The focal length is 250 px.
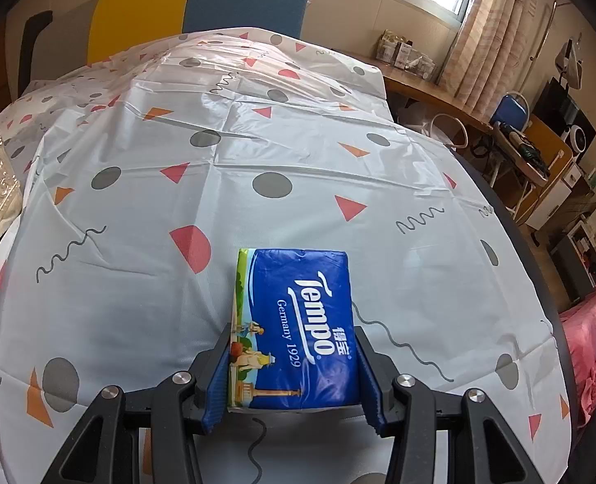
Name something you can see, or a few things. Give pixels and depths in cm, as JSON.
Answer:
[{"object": "patterned plastic tablecloth", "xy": [135, 223], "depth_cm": 14.7}, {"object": "glossy blue tissue pack", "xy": [299, 330], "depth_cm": 9.5}]

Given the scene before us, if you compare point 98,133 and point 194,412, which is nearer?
point 194,412

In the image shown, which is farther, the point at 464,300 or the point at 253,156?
the point at 253,156

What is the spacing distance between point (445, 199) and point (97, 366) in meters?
0.32

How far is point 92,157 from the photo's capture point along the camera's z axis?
177 mm

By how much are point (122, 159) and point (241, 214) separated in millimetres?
138

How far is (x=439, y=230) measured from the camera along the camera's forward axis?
0.20 meters

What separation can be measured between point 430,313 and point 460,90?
1.25m

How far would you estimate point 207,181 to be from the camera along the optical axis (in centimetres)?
18.3

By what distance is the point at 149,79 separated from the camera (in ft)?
0.76

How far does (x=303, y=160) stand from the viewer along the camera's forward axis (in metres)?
0.22

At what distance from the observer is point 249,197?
0.588 ft

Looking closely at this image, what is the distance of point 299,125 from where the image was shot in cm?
26.5

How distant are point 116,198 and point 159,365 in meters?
0.13

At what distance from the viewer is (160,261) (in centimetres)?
13.3

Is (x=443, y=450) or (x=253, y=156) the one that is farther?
(x=253, y=156)

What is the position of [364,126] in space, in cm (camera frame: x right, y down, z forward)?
(8.7, -15.4, 30.1)

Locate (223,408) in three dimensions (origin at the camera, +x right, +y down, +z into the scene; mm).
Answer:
(-28, 62, 76)
